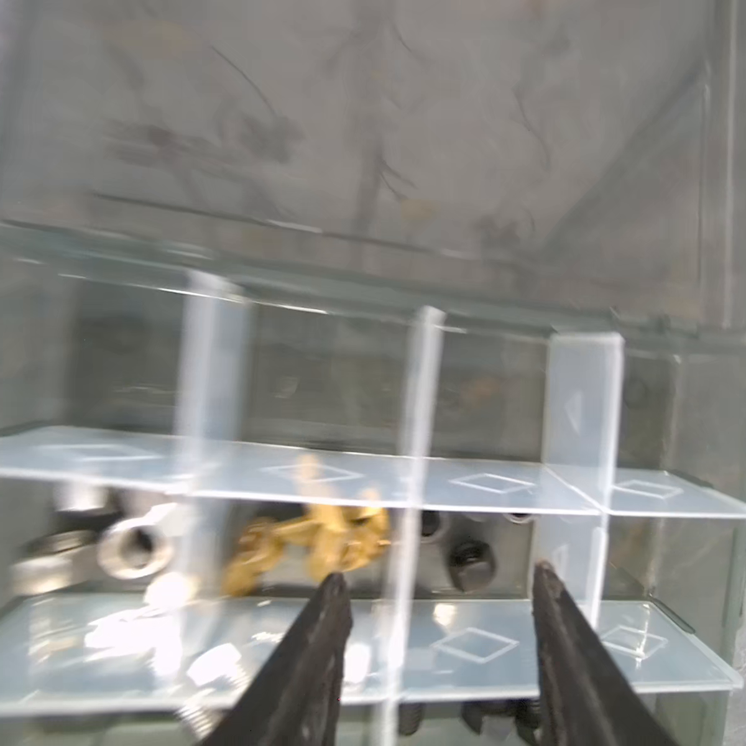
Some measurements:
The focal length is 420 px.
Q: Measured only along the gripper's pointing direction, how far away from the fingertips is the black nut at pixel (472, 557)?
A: Looks like 0.078m.
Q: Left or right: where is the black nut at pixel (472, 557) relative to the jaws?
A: Easy: right.
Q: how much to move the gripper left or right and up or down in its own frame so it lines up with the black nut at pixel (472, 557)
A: It's 0.016m right and 0.078m down.
